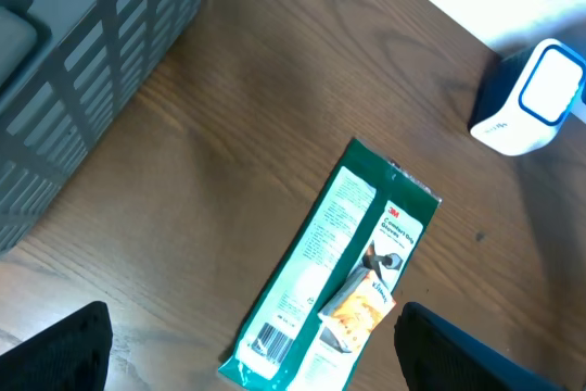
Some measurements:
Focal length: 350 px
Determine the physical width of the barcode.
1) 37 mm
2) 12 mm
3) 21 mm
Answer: 1) 37 mm
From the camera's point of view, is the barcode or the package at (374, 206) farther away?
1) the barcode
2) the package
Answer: 2) the package
